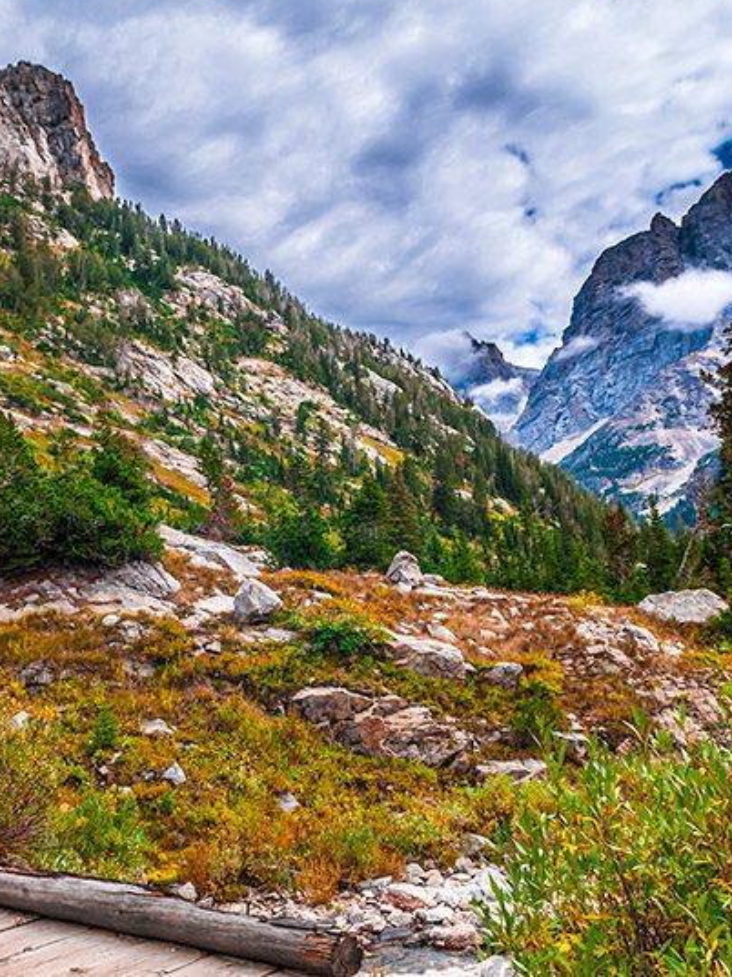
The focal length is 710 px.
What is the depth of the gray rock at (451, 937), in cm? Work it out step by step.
Opposite edges: (426, 939), (483, 939)
True size ≈ 40.0 cm
Size in the image = 483 − 426 = 57 px
Distance = focal length × true size / size in the image = 710 × 40.0 / 57 = 498.2 cm
